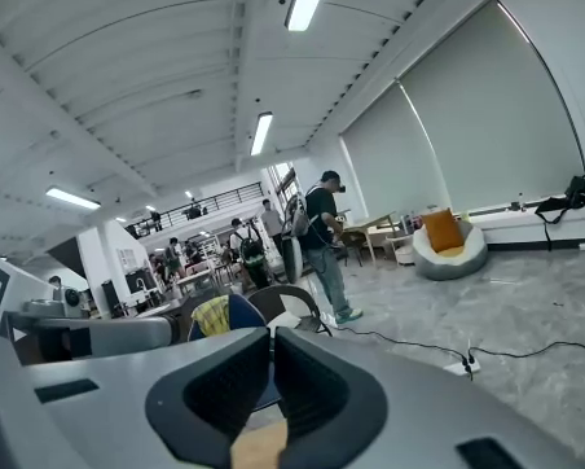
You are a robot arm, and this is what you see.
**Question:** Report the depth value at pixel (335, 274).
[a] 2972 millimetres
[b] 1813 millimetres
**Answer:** [b] 1813 millimetres

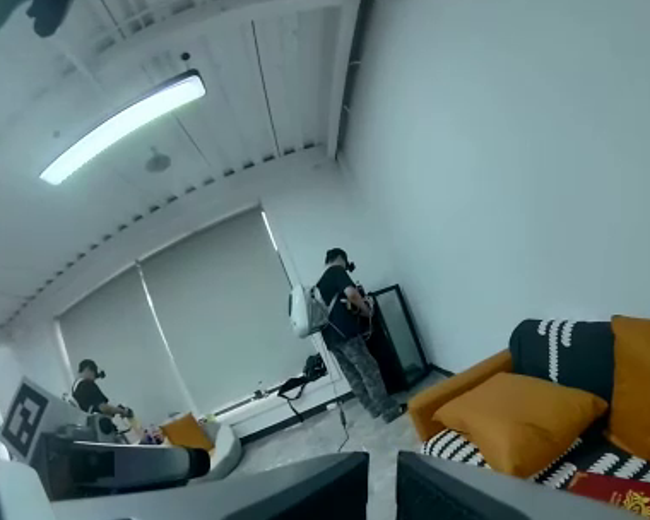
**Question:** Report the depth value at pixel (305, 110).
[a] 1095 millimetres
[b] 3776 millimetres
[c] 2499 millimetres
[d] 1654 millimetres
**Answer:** [c] 2499 millimetres

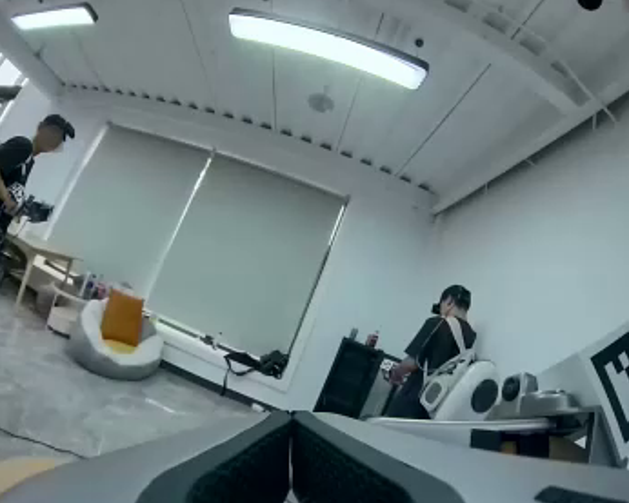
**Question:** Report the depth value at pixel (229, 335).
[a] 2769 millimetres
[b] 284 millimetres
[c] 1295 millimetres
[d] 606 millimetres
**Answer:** [a] 2769 millimetres

